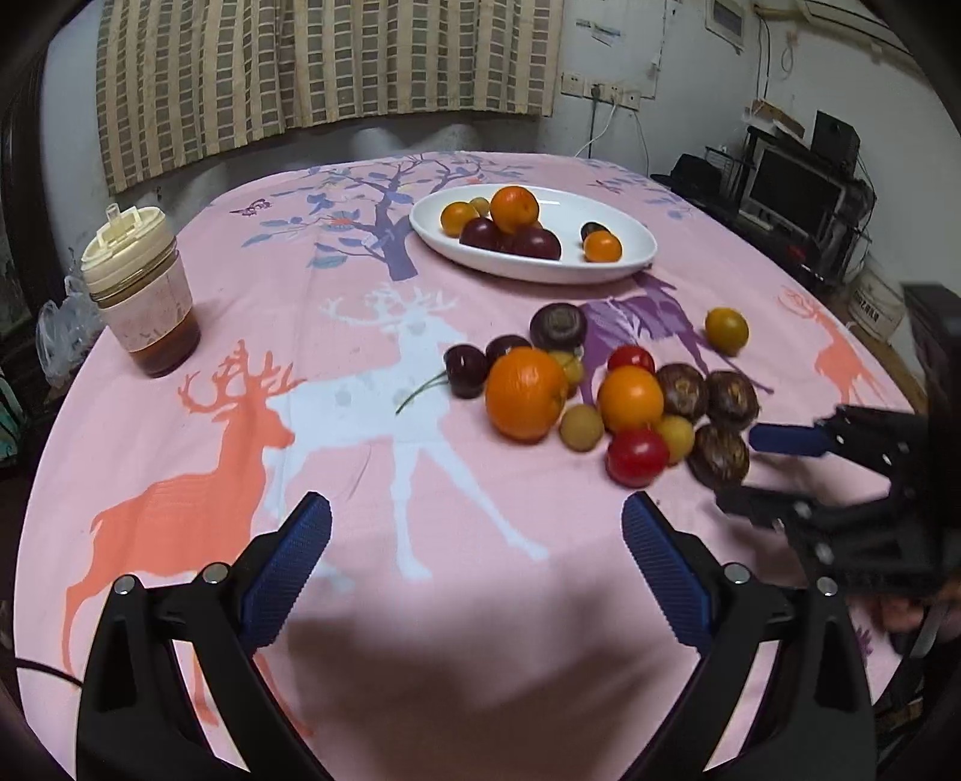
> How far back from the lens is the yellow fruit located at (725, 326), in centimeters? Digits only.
24.5
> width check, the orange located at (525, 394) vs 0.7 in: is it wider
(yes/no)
yes
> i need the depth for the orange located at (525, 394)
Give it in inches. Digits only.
6.7
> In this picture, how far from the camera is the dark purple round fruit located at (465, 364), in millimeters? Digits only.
203
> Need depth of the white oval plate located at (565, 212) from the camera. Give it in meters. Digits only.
0.417
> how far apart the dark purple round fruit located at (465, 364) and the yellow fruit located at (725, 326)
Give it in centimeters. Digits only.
21.5
